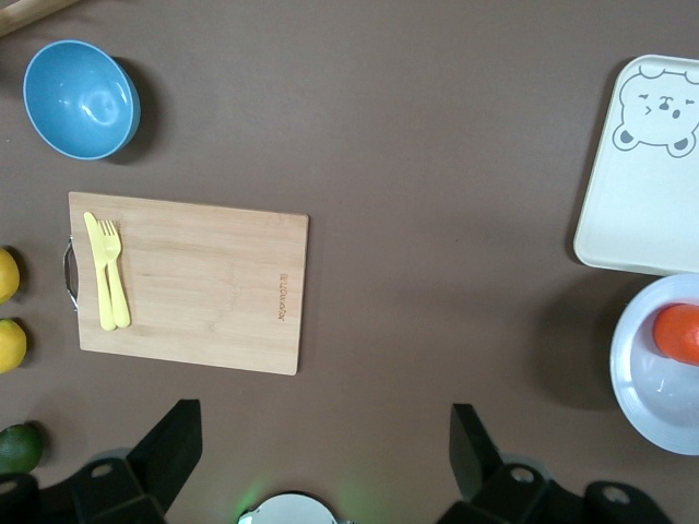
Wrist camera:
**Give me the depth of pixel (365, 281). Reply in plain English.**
The camera sees pixel (365, 281) at a depth of 60.0 cm.

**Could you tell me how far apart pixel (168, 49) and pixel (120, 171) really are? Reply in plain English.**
Between pixel (168, 49) and pixel (120, 171), the distance is 17.4 cm.

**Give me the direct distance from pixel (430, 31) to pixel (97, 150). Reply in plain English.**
The 3D distance between pixel (430, 31) and pixel (97, 150) comes to 44.7 cm.

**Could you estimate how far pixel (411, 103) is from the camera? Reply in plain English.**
The distance from the camera to pixel (411, 103) is 53.9 cm.

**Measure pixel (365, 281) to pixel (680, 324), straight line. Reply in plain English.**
The estimated distance from pixel (680, 324) to pixel (365, 281) is 41.3 cm.

